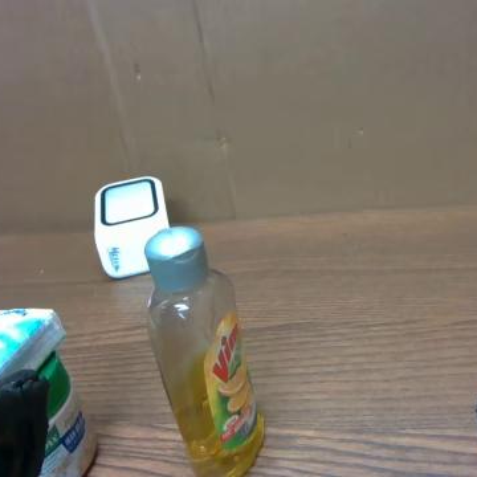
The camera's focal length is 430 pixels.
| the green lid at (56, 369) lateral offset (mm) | left: 139 |
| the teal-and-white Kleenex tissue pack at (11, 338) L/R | left |
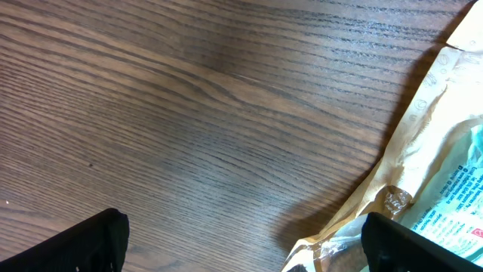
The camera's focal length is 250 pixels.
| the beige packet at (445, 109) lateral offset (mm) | right: 107 |
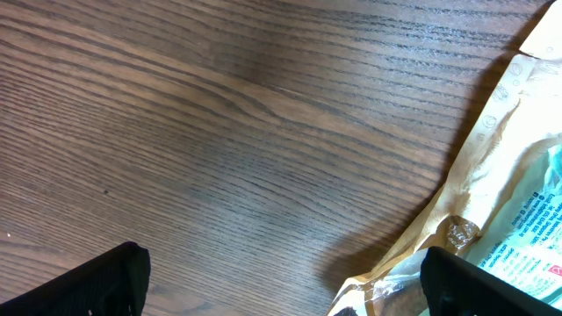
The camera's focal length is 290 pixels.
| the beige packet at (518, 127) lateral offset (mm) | right: 107 |
